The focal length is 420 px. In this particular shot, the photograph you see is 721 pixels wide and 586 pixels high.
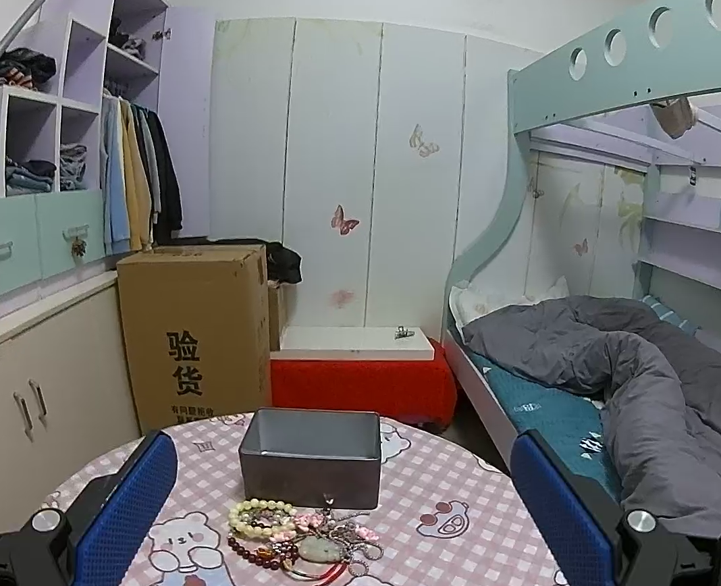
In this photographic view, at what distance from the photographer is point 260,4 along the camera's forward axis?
62.40 inches

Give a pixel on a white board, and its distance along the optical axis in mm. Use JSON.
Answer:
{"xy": [350, 343], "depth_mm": 1755}

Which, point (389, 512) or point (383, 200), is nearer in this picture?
point (389, 512)

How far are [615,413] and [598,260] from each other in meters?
1.30

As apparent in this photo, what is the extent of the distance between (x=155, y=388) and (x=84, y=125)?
94.5cm

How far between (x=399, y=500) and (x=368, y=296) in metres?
1.54

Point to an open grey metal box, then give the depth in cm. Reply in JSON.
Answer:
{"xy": [310, 462], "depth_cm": 37.9}

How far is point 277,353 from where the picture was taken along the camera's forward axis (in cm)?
163.4

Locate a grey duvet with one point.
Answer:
[682,391]

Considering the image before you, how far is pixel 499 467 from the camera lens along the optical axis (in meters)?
1.49

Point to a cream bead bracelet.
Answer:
[260,516]

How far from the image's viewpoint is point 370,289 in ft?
6.34

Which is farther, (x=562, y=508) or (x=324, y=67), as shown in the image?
(x=324, y=67)

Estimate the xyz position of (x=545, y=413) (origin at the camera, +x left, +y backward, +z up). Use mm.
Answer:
(-552, -1118, -349)

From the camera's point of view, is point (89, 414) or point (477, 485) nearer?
point (477, 485)

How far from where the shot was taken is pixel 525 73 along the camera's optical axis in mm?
1552

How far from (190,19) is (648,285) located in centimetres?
270.8

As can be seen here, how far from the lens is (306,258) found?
1.88 m

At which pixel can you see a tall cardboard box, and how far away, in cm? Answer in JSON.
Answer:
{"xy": [199, 333], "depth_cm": 119.7}

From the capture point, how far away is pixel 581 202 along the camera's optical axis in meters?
1.88

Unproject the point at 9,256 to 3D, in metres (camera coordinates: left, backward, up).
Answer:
(0.858, -0.756, 0.105)

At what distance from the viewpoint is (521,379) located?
132.9 centimetres
